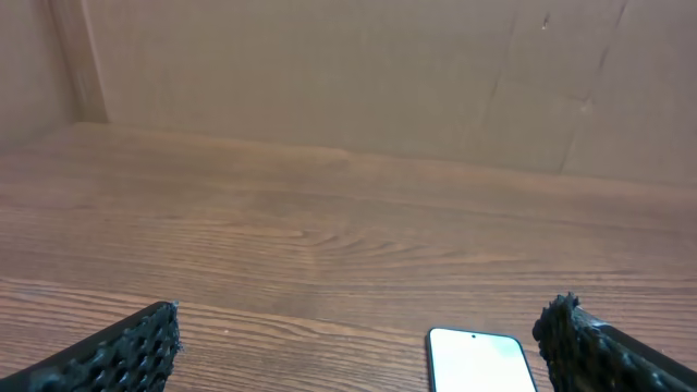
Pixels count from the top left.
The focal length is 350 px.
how far is it pixel (x=328, y=127) to pixel (x=227, y=297)
Options: 209 mm | 118 mm | 368 mm
Answer:
368 mm
What depth would a depth sensor at the camera report for pixel (x=227, y=297)?
Options: 921 mm | 313 mm | 448 mm | 642 mm
Answer:
313 mm
What's the range from the camera to pixel (x=417, y=28)?
Options: 521 mm | 244 mm
Answer:
521 mm
Tell me the distance between the camera and pixel (x=316, y=335).
Options: 404 mm | 571 mm | 286 mm
Answer:
286 mm
Distance from pixel (x=567, y=146) to pixel (x=316, y=335)?
Options: 118 mm | 532 mm | 194 mm | 322 mm
Answer:
532 mm
Which has the larger distance to the camera, pixel (x=101, y=252) or pixel (x=567, y=146)?
Options: pixel (x=101, y=252) | pixel (x=567, y=146)
Answer:
pixel (x=567, y=146)
